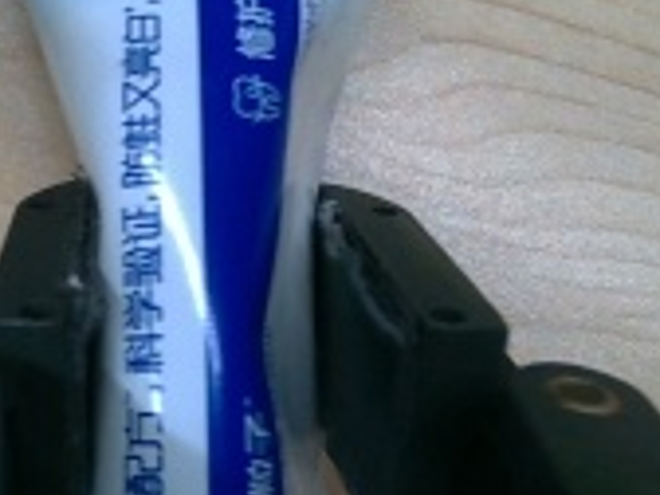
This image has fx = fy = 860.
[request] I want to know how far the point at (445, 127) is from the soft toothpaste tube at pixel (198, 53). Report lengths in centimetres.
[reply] Approximately 5.0 cm.
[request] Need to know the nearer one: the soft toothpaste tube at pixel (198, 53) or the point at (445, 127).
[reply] The soft toothpaste tube at pixel (198, 53).
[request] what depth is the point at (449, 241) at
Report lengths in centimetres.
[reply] Approximately 12.3 cm.
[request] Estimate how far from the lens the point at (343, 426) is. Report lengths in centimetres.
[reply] Approximately 8.6 cm.
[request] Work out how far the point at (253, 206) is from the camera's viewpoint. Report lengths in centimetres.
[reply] Approximately 8.4 cm.
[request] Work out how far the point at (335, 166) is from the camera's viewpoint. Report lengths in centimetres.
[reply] Approximately 12.1 cm.
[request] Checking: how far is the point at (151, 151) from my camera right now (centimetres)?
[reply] Approximately 8.3 cm.
